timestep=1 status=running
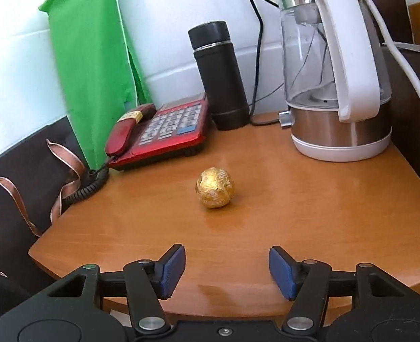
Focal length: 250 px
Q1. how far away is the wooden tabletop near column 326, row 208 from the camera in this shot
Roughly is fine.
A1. 20 cm

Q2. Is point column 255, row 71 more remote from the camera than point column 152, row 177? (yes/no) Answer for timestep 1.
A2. yes

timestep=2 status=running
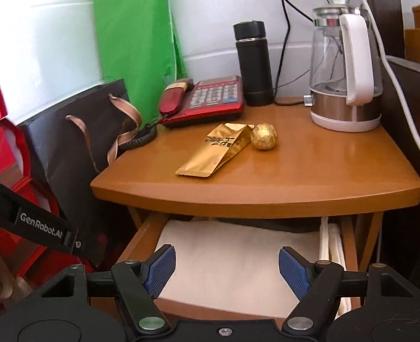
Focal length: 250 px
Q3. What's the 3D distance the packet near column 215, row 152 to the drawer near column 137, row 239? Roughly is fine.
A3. 18 cm

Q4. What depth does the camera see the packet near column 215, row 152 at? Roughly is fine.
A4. 34 cm

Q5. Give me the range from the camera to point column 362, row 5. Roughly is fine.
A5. 41 cm

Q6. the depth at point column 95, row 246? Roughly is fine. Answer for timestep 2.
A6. 43 cm

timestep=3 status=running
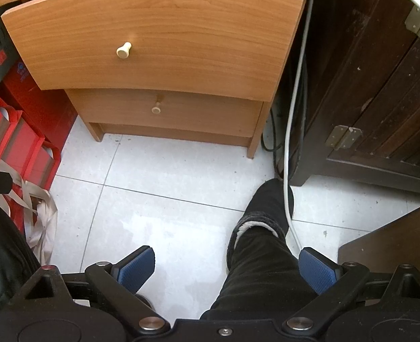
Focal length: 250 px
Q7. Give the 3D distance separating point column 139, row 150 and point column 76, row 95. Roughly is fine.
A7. 23 cm

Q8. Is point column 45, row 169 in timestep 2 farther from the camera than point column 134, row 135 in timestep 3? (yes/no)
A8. no

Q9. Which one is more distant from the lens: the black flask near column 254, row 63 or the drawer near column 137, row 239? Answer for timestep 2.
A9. the black flask

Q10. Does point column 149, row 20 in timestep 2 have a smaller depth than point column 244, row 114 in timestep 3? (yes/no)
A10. no

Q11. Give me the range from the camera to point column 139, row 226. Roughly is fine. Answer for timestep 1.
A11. 26 cm

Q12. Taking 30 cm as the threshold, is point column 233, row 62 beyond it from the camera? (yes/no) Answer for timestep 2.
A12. yes

